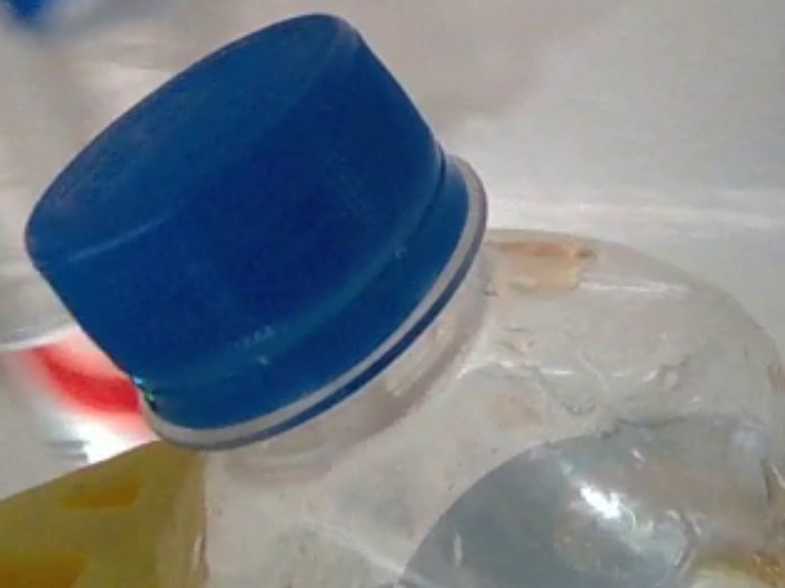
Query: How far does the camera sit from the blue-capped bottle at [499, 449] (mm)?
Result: Estimated at 80 mm.
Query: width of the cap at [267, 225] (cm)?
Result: My estimate is 3.1 cm.
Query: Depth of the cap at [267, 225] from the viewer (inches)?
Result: Roughly 2.9 in.
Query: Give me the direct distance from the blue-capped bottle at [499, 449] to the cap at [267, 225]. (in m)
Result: The distance is about 0.026 m.
